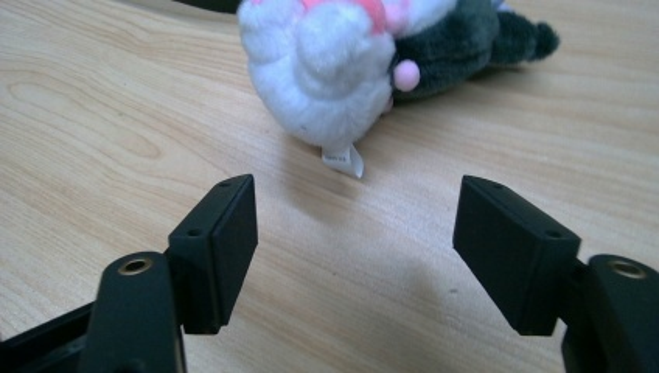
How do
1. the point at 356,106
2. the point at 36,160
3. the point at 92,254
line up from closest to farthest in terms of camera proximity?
the point at 356,106 < the point at 92,254 < the point at 36,160

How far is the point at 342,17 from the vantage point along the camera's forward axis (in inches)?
3.60

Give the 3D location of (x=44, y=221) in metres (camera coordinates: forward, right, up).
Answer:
(0.138, -0.117, -0.014)

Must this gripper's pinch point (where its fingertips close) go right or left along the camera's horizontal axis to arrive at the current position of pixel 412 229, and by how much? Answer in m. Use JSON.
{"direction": "right", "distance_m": 0.023}

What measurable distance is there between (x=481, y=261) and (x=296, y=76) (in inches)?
2.93

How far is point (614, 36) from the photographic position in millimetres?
173

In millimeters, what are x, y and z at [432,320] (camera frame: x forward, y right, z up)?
(113, 35, -45)

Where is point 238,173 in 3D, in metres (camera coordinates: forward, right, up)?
(0.144, -0.038, 0.006)

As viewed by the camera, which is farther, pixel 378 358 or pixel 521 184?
pixel 521 184

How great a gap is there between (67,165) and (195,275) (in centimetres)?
12.6

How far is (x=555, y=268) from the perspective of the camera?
67mm

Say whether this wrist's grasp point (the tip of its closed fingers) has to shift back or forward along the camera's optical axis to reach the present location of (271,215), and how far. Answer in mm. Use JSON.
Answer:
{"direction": "forward", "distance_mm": 22}

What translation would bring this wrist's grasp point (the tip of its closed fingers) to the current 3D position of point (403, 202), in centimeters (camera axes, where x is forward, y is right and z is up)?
(2.2, 2.1, 0.0)

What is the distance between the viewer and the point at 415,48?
11.8 cm

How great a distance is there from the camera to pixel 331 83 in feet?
0.32

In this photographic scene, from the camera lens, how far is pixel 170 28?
193 millimetres

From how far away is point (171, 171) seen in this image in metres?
0.15

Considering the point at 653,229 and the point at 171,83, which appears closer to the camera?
the point at 653,229

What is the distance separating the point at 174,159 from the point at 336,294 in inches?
3.62

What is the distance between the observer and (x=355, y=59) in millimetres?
94

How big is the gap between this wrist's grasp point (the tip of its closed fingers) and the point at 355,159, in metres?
0.02

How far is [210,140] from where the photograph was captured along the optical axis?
153 millimetres

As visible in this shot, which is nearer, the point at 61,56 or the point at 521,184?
the point at 521,184

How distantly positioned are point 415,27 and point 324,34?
1.67 inches

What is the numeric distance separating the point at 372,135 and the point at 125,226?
0.11m

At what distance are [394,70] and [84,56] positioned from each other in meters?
0.17

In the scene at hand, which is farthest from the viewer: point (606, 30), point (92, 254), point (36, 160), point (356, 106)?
point (606, 30)
